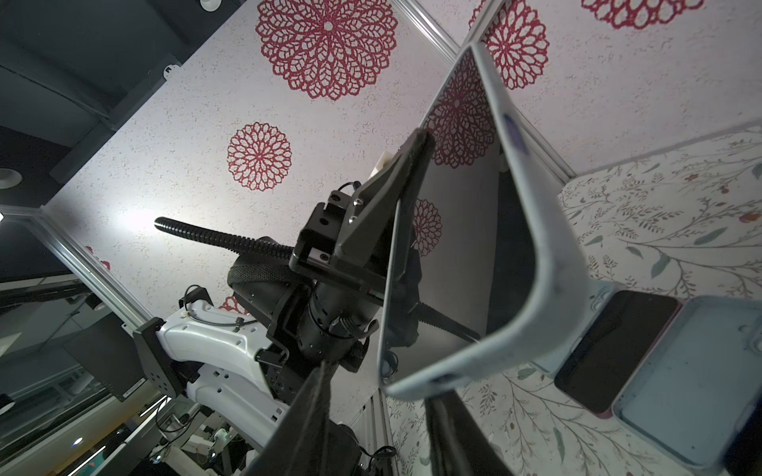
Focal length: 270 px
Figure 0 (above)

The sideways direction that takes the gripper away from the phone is left.
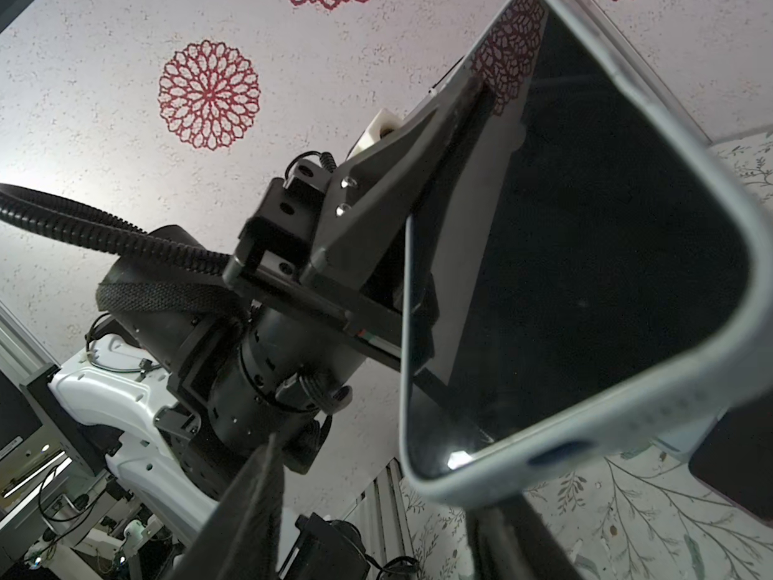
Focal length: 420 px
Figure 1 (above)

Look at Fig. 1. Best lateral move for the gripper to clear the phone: left.
